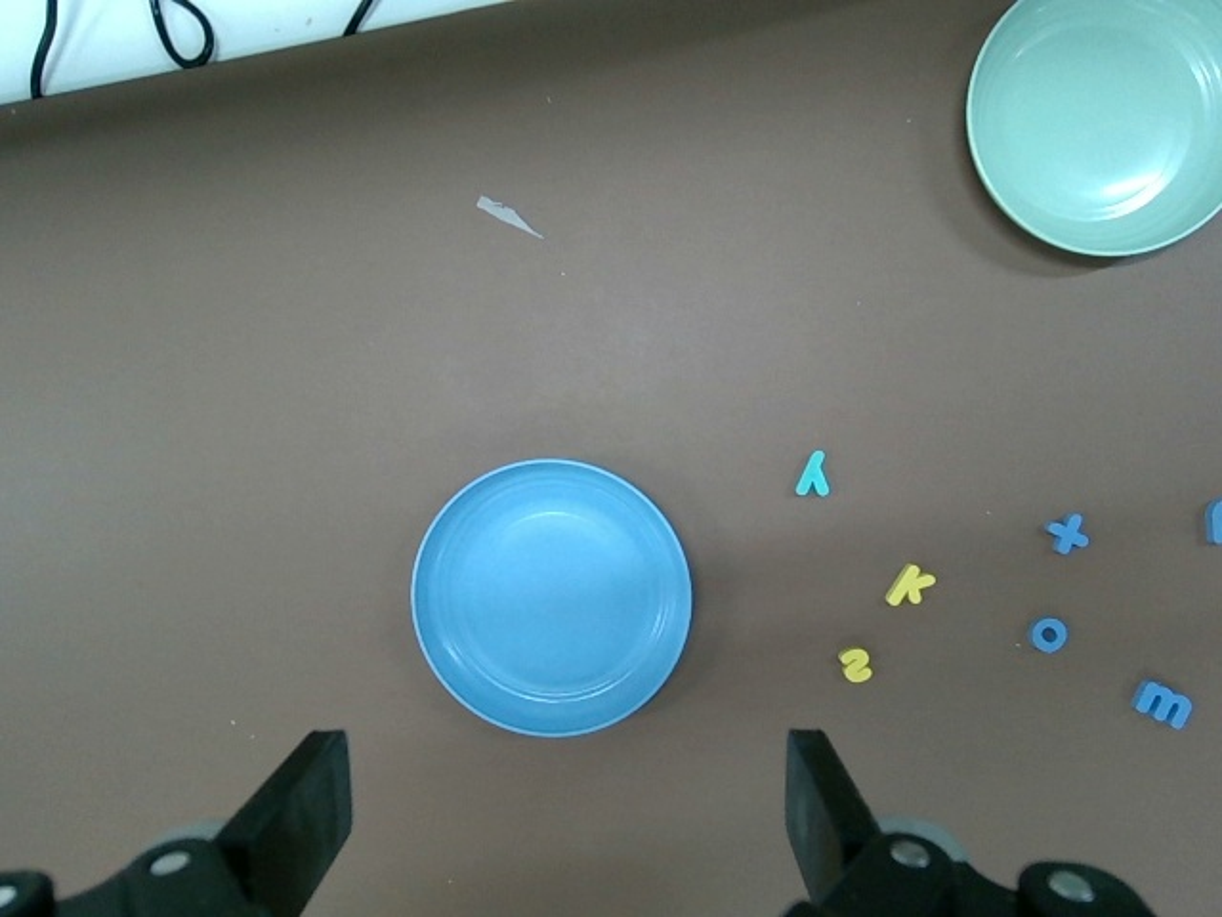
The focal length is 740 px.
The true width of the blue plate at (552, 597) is 200 millimeters.
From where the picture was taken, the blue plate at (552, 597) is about 539 millimeters away.
